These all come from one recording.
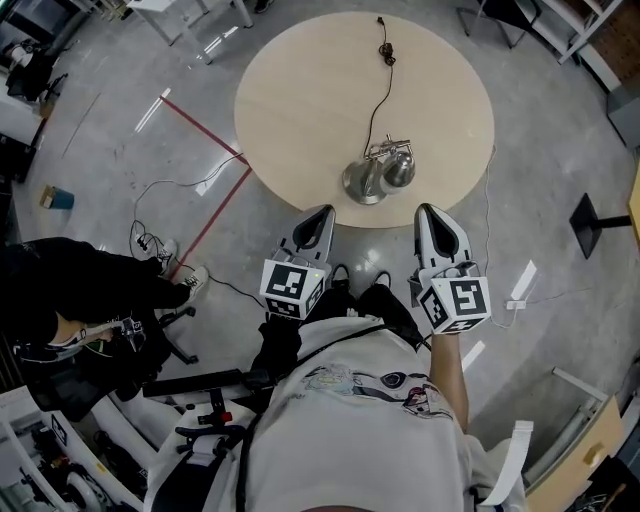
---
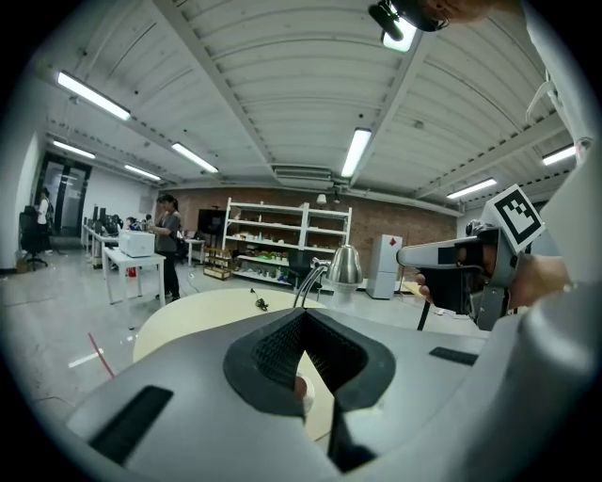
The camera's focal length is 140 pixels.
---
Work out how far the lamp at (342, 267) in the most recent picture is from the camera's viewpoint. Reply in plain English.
About 0.21 metres from the camera.
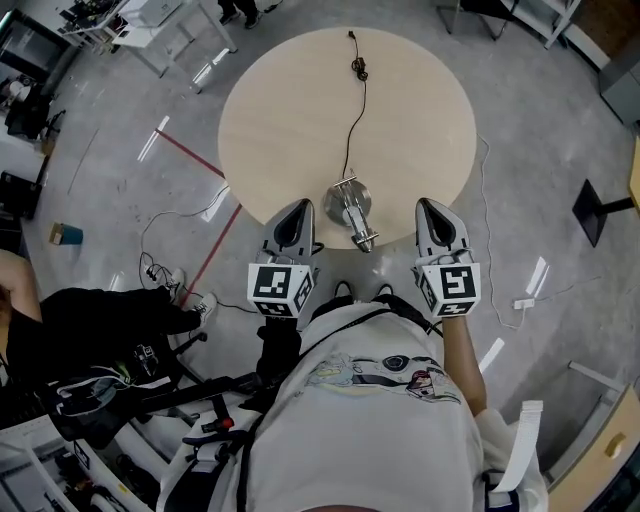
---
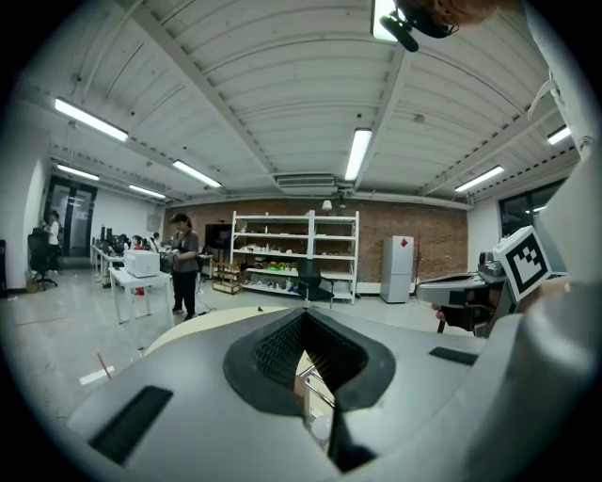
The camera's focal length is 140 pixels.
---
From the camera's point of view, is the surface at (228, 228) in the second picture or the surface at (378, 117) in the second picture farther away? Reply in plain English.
It's the surface at (228, 228) in the second picture.
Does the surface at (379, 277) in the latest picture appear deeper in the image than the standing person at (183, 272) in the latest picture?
yes
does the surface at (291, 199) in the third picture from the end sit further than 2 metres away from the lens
yes
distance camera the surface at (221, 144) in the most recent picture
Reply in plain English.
Estimated at 1.98 metres.
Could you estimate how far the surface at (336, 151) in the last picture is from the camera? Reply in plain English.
It's roughly 2.19 metres from the lens.
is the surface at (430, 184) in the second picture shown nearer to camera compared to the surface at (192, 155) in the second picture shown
no
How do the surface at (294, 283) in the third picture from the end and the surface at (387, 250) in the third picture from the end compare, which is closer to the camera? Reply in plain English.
the surface at (294, 283) in the third picture from the end
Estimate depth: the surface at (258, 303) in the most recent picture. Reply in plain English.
2.57 metres from the camera.
